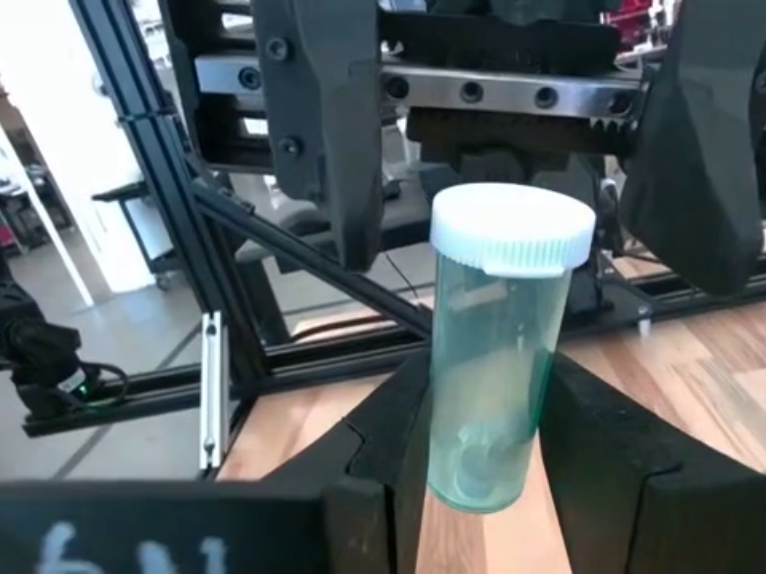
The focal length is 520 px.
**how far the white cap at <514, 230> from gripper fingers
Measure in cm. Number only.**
4.1

